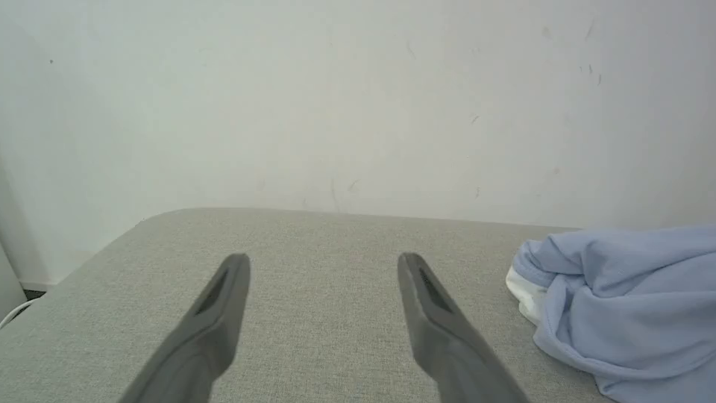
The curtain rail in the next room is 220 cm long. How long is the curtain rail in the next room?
The curtain rail is 220 cm long.
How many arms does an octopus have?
An octopus has eight arms.
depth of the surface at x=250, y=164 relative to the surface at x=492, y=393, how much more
I'd say 63.7 cm.
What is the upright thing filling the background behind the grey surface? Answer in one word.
Wall
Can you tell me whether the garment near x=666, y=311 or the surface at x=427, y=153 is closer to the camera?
The garment near x=666, y=311 is nearer.
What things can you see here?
Gripper fingers, grey surface, bluish cloth, white wall, cable
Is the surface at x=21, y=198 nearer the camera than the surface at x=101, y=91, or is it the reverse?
The nearer one is the surface at x=101, y=91.
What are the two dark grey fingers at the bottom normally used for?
They are used for gripping and picking up objects.
